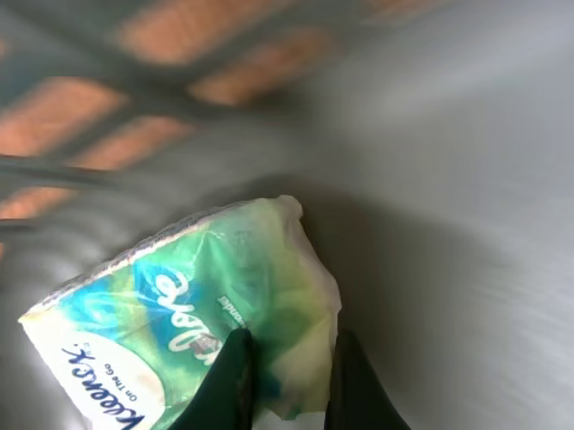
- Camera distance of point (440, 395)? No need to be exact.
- About 10 centimetres from the camera.
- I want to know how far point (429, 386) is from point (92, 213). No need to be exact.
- Around 11 centimetres.
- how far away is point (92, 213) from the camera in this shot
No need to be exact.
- Around 12 centimetres.
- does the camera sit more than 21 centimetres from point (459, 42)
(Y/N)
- N.
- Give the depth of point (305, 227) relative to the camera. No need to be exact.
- 10 centimetres from the camera.
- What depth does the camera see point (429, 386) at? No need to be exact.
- 10 centimetres from the camera.
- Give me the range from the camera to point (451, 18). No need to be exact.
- That's 9 centimetres.
